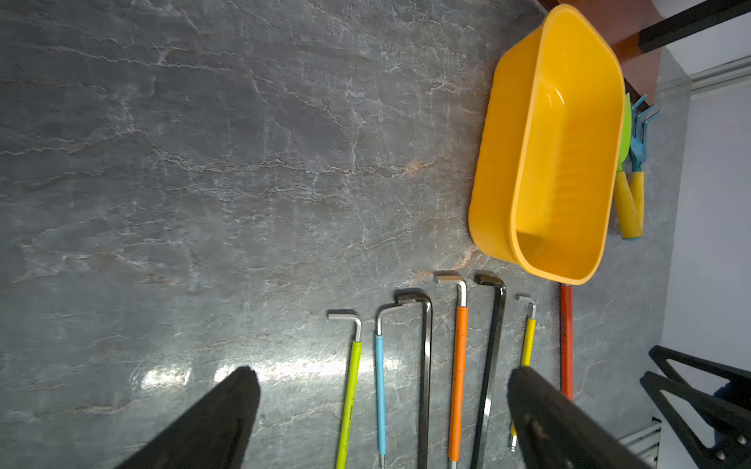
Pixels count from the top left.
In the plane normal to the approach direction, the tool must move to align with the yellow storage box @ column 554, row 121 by 0.229 m to the right and 0.053 m up.
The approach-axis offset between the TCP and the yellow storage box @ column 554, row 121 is 0.305 m.
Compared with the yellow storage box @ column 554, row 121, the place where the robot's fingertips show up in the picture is lower.
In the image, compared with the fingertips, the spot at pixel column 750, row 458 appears lower.
